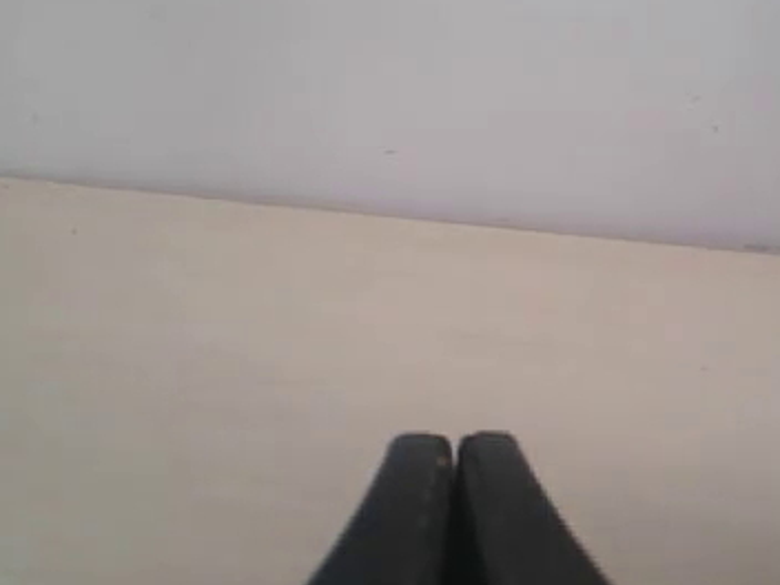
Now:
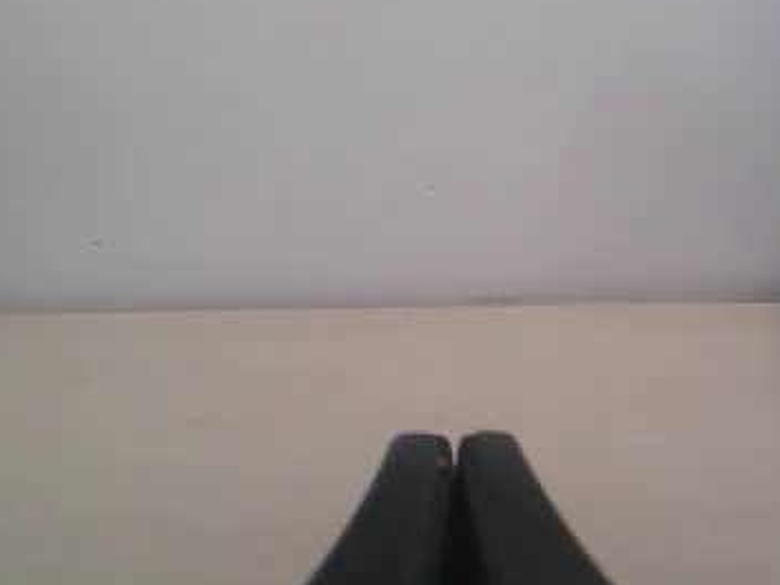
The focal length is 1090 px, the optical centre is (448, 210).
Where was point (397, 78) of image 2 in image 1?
[695, 21]
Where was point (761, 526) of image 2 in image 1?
out of view
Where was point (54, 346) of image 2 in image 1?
[347, 246]
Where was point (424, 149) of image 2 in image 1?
[713, 94]
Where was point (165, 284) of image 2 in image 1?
[447, 198]
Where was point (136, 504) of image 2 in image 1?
[416, 407]
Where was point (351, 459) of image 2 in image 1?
[613, 396]
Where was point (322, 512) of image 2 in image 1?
[583, 443]
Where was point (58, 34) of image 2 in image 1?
out of view
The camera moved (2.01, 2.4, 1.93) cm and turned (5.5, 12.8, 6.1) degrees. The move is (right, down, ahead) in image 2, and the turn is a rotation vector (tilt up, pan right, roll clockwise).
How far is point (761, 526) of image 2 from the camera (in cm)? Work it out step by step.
Match in image 1: out of view, so can't triangulate
Depth by eye ~ 50.0 cm
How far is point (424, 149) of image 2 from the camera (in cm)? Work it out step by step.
Match in image 1: (713, 94)
Lens distortion: small
Without the rotation = (713, 94) rotated by (-5.5, -12.8, -6.1) degrees = (456, 187)
Disparity in y = 187 - 149 = 38 px
Pixels from centre = 187 - 210 = -23 px
Depth = (focal length * move down - pixels from centre * move ahead) / disparity = (1090 * 2.4 - (-23) * 1.93) / 38 = (2616 - (-44.39)) / 38 = 2660.39 / 38 = 70.0 cm
